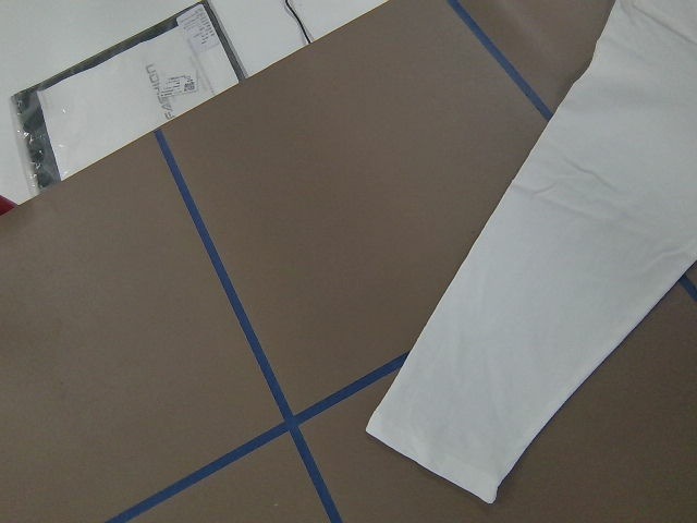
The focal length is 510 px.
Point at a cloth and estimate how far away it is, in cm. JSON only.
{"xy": [589, 236], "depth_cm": 51.2}
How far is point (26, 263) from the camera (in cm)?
60.5
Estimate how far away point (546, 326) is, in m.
0.492
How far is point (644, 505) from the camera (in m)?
0.434
